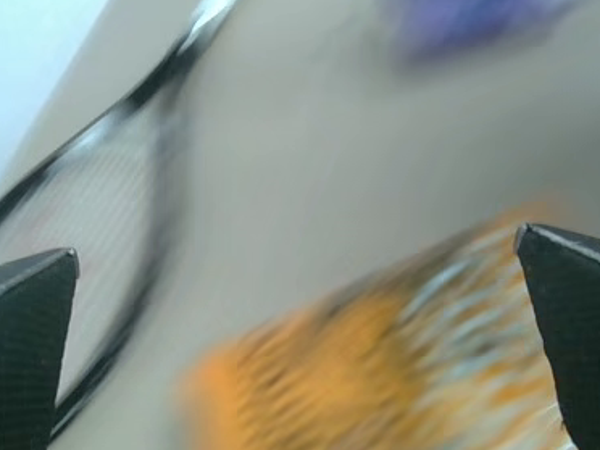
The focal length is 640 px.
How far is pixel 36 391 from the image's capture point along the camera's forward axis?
0.264 feet

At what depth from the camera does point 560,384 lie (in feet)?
0.315

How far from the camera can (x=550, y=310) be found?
9.7cm

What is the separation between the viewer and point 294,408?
354 mm
